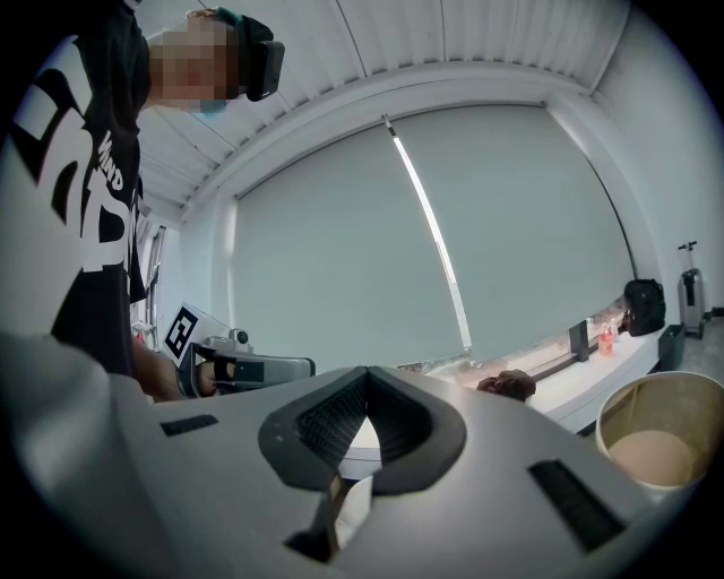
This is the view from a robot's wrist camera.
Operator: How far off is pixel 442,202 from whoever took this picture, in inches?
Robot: Depth: 35.3 inches.
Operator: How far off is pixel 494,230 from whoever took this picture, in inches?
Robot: The depth is 31.7 inches.
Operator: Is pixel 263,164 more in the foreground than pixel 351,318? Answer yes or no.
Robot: no
